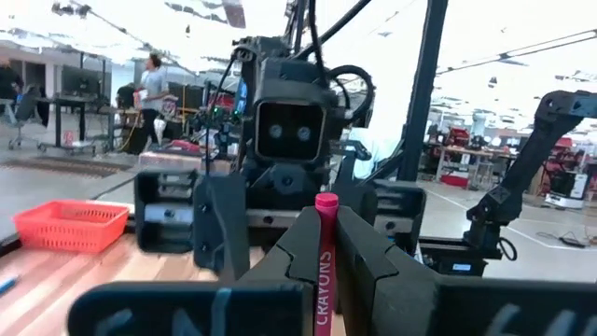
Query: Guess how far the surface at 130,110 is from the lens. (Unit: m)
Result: 4.88
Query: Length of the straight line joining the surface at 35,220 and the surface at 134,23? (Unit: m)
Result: 5.33
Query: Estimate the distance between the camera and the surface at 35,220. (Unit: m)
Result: 0.51
